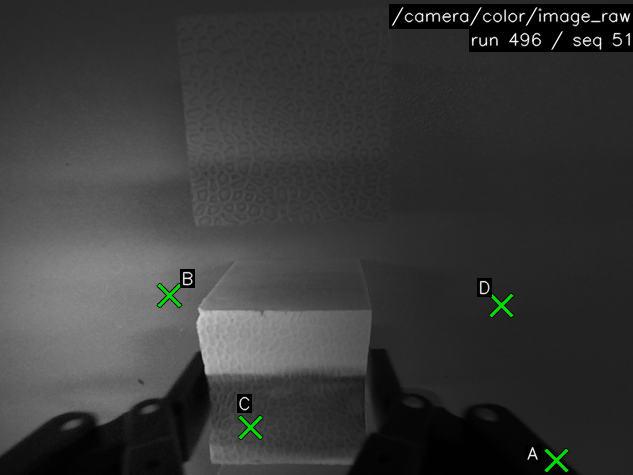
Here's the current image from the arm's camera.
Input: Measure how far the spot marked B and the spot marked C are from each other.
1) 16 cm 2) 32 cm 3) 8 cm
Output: 3)
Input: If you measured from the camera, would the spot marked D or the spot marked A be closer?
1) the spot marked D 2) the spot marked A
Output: 2)
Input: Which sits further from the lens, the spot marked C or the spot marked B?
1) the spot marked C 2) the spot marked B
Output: 2)
